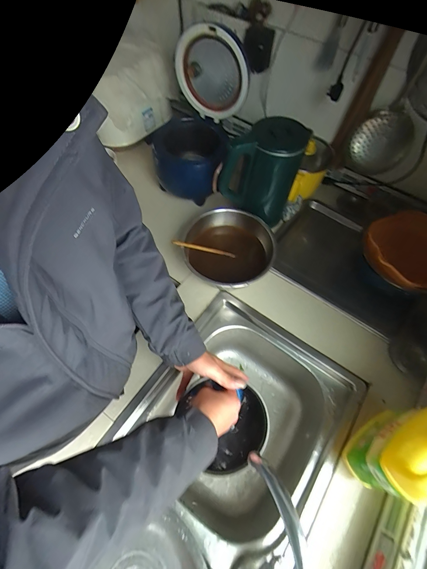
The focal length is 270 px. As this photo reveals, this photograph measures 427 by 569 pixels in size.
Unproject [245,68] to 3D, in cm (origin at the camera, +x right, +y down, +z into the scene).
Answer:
(7.5, -50.9, 64.1)

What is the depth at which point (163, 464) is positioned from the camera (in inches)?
12.00

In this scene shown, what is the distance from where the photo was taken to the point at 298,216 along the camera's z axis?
0.829 meters

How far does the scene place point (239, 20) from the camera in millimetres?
715

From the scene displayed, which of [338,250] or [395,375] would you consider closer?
[395,375]

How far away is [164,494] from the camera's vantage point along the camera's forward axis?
11.78 inches

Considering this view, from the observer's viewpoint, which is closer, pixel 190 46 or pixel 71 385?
pixel 71 385

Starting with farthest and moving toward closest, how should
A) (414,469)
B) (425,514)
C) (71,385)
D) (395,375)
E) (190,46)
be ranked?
(190,46) > (395,375) > (425,514) > (414,469) > (71,385)

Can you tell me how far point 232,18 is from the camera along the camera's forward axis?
71.8 cm

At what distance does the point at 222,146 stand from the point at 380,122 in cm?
38.8

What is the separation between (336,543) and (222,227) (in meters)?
0.664

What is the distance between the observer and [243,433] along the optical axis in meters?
0.509

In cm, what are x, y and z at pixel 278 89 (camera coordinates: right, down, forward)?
(18.6, -55.7, 77.6)

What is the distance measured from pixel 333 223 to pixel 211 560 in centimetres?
81.5

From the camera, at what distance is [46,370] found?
258 millimetres

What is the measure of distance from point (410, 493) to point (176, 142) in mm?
835

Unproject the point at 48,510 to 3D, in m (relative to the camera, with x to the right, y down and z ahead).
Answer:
(-0.132, 0.180, 0.217)

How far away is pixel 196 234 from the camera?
0.689 metres

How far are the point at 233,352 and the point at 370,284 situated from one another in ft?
1.357

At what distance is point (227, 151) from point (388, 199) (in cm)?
50.2

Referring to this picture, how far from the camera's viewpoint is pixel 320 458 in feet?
1.768

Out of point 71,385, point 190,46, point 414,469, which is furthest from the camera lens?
point 190,46
